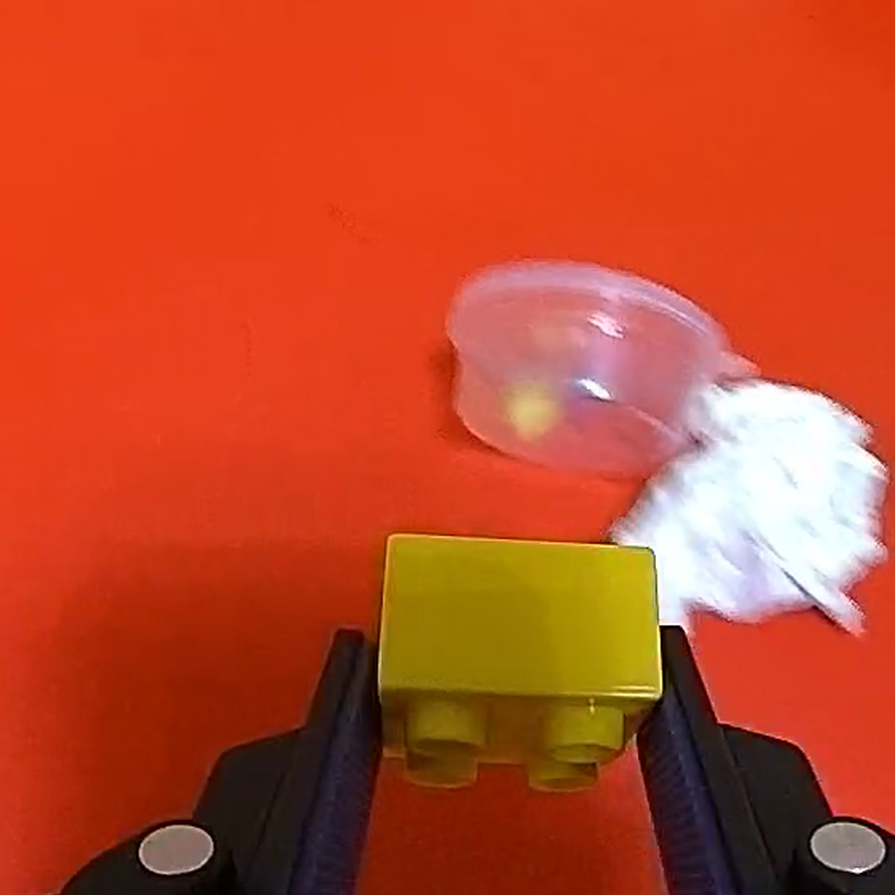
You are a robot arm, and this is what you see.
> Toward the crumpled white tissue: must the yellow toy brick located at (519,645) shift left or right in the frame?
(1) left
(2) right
2
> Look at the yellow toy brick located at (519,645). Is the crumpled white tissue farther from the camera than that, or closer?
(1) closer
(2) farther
2
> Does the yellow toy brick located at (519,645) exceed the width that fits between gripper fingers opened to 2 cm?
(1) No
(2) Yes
2
